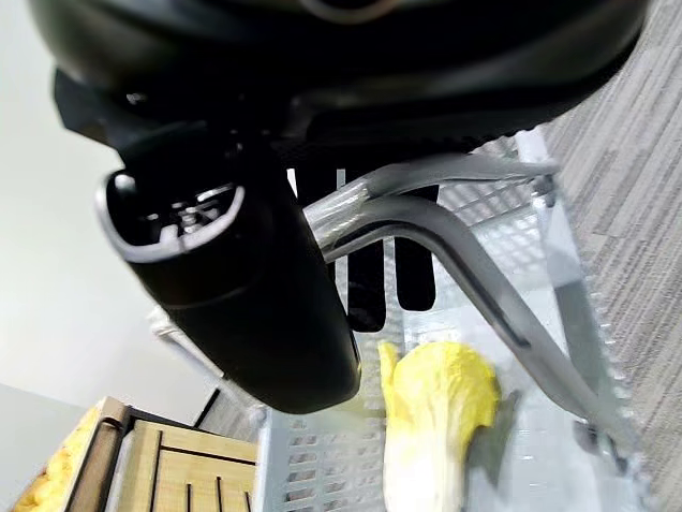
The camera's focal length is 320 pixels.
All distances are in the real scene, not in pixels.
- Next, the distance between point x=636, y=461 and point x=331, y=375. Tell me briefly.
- Straight-line distance, point x=636, y=461 to point x=331, y=375: 19.3 cm.
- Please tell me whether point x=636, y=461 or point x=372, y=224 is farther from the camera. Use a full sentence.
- Ranking point x=636, y=461 and point x=372, y=224 by depth, the farther comes out as point x=636, y=461.
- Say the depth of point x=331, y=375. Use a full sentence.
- Relative to the camera, point x=331, y=375 sits at a depth of 8.8 cm.
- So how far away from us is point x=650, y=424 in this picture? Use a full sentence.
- The picture puts point x=650, y=424 at a depth of 48.7 cm.
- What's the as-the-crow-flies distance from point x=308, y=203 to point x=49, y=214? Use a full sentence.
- The direct distance between point x=308, y=203 and point x=49, y=214 works out to 178.7 cm.
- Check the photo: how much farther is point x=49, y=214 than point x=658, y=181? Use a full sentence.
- Point x=49, y=214 is farther from the camera than point x=658, y=181 by 73.5 cm.
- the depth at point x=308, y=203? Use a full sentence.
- Along the camera's viewing axis, point x=308, y=203 is 10.6 cm out.
